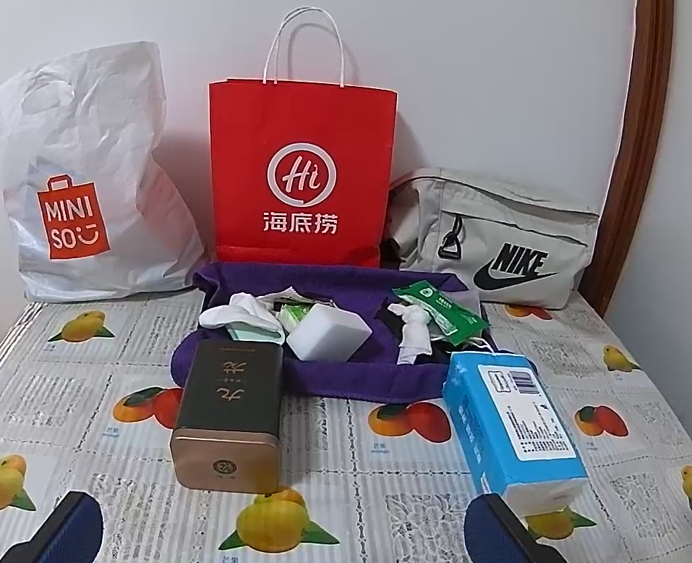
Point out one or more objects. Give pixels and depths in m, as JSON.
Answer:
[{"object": "red paper bag", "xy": [301, 173], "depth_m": 0.545}, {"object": "white Miniso bag", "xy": [88, 187], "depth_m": 0.423}, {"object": "grey Nike bag", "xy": [497, 238], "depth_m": 0.605}, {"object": "green wipes packet", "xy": [439, 303], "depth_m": 0.517}, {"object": "white sponge block", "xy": [329, 336], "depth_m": 0.402}, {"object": "knotted white sock", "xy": [412, 332], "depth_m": 0.467}]

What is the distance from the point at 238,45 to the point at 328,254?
1.086 feet

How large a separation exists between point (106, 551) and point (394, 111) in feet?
1.787

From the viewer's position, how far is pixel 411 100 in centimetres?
64.2

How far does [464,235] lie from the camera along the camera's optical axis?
60.9cm

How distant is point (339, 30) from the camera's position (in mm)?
577

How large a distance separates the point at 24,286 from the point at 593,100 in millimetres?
966

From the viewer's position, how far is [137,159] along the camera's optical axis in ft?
1.437

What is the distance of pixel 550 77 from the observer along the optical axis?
0.647 meters

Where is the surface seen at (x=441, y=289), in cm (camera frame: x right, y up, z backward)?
(13.1, -0.8, -60.3)

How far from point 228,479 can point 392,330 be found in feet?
0.903

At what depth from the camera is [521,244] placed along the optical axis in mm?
611

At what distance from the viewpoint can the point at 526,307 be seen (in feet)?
2.157

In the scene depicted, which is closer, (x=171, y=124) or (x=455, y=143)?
(x=171, y=124)

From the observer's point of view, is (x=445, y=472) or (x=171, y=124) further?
(x=171, y=124)

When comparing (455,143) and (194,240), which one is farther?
(455,143)

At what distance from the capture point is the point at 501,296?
636 millimetres

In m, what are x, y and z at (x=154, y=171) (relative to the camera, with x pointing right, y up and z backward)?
(-0.215, 0.136, -0.474)
